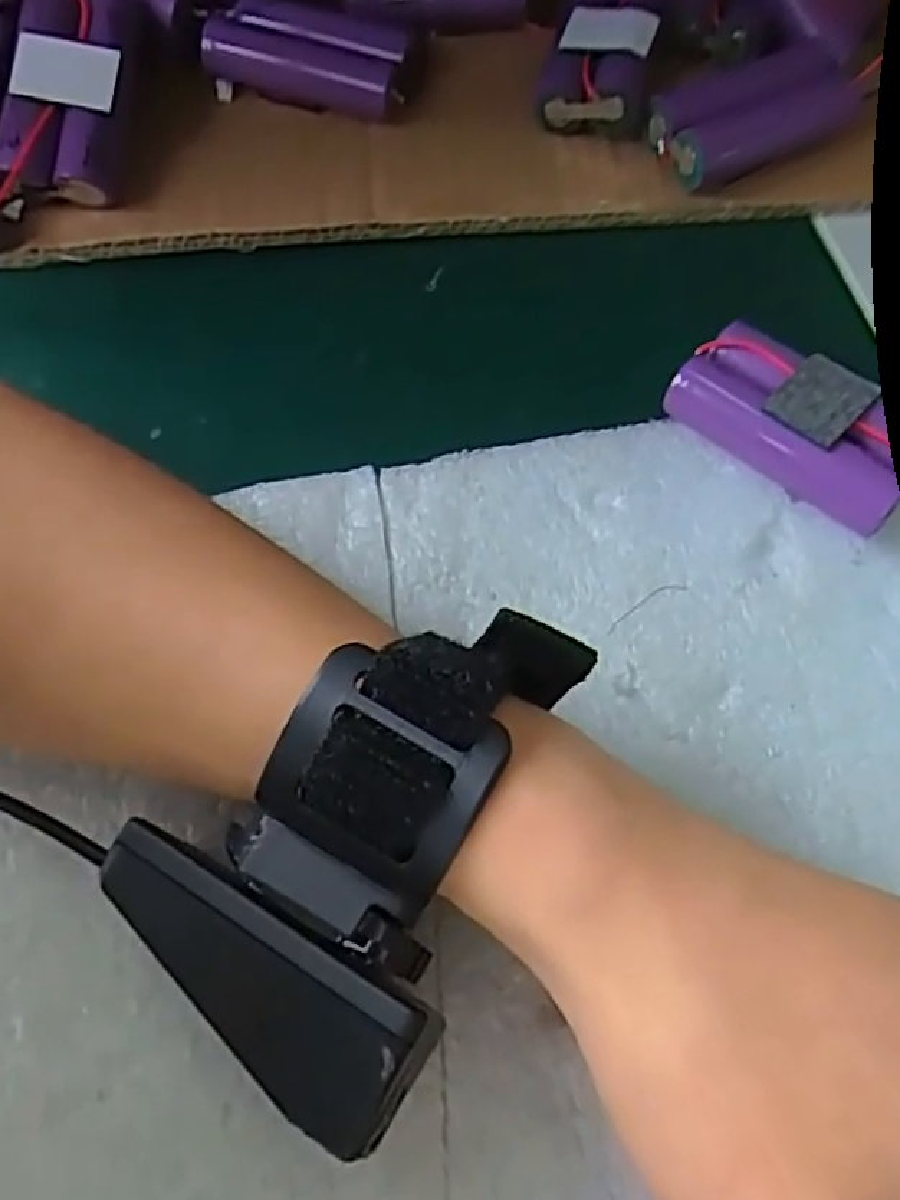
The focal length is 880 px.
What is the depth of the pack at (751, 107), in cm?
29.7
